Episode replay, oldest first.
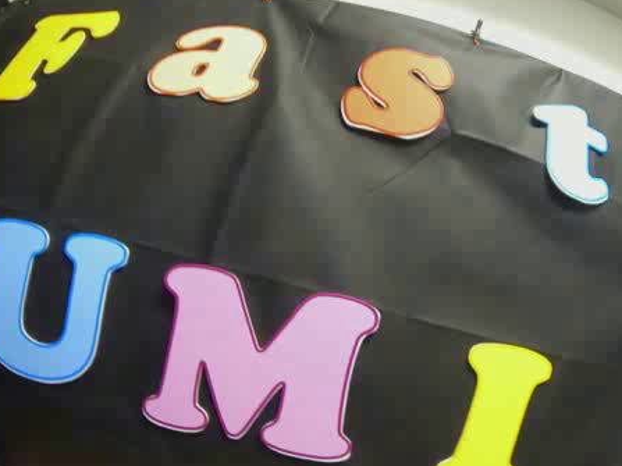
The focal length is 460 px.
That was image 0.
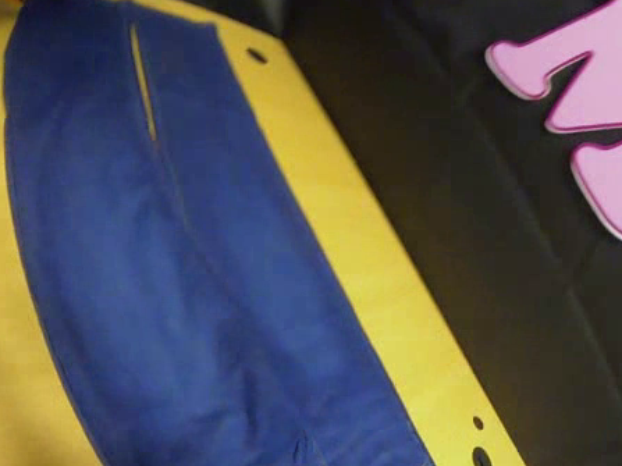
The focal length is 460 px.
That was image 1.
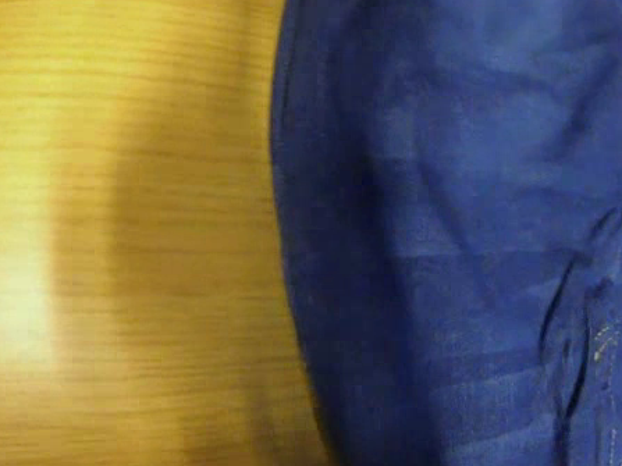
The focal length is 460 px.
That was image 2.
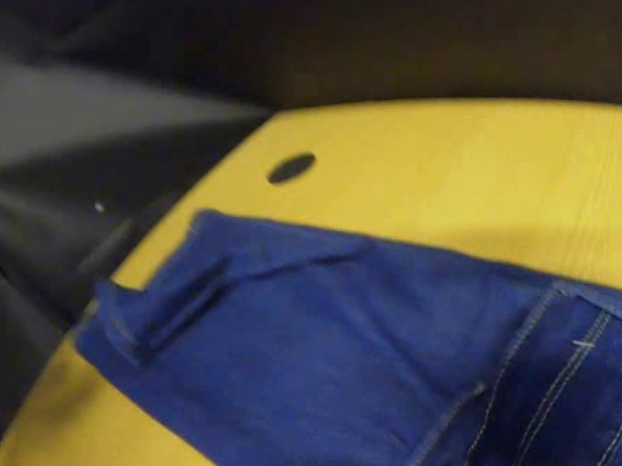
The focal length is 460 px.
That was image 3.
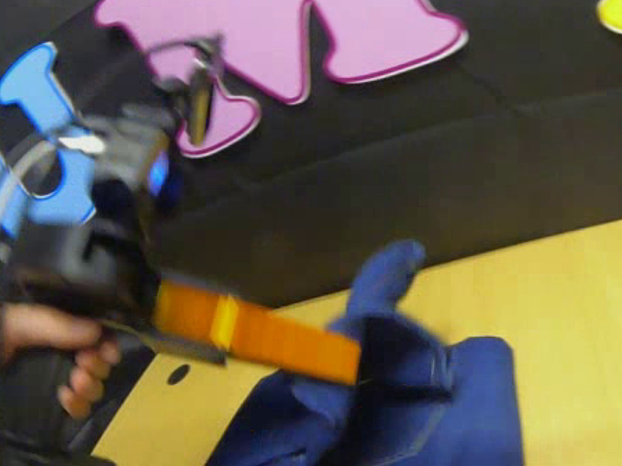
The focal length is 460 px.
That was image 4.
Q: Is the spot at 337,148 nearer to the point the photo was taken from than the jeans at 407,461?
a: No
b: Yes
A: a
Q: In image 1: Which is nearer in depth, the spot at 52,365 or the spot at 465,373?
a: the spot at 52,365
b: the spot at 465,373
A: a
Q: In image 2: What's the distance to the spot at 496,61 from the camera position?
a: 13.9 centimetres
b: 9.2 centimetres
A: a
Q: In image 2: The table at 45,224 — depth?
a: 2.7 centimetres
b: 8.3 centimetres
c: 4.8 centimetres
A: b
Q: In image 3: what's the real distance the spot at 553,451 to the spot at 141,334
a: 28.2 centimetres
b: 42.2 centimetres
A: a
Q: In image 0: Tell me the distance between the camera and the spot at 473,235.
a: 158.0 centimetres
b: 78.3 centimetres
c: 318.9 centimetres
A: b
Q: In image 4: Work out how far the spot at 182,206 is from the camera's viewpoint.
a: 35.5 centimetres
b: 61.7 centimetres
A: b
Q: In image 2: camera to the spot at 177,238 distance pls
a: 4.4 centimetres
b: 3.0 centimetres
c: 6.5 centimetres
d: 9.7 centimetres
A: d
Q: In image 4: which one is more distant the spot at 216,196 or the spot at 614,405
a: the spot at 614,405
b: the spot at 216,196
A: b
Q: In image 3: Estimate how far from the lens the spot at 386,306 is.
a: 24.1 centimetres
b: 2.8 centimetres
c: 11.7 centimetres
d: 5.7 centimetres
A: a
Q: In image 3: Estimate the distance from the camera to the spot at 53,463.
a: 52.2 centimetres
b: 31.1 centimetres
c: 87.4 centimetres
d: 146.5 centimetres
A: b
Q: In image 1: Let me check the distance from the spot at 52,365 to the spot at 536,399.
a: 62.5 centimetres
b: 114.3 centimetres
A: a
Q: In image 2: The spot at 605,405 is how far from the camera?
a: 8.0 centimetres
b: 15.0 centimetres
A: b
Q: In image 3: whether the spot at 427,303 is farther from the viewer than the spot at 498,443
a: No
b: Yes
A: b
